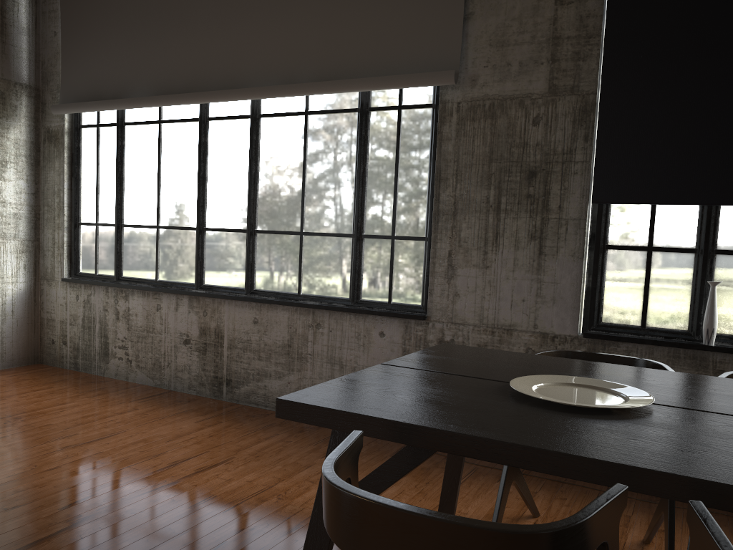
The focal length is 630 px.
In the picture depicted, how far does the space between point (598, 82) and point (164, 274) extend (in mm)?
4317

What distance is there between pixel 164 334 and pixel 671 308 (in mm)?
4518

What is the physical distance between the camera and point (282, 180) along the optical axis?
5.64 m

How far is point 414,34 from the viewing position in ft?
15.9

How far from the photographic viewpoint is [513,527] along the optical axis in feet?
4.24

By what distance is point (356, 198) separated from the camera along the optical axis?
17.3 feet

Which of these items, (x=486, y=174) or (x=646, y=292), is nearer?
(x=646, y=292)

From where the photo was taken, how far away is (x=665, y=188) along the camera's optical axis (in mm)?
4151

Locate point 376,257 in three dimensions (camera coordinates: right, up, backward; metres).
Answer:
(0.09, 0.31, -5.25)

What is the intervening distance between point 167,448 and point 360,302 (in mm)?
1892

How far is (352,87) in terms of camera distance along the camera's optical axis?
4.99m

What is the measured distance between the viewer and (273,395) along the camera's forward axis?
18.7 feet

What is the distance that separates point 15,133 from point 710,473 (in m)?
7.19

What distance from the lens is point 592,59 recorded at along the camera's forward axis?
14.1ft

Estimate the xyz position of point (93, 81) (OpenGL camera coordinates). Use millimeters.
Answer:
(-2795, 2191, -6494)

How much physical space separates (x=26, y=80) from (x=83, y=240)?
1788mm

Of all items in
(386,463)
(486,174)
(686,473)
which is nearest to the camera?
(686,473)

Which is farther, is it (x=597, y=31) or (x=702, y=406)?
(x=597, y=31)

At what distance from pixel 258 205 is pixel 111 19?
254 cm

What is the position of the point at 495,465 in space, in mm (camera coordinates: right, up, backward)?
(925, -1219, -4542)

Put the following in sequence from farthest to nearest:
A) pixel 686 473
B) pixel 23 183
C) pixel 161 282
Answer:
pixel 23 183, pixel 161 282, pixel 686 473

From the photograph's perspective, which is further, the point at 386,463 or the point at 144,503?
the point at 144,503

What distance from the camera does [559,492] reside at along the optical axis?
4099 millimetres
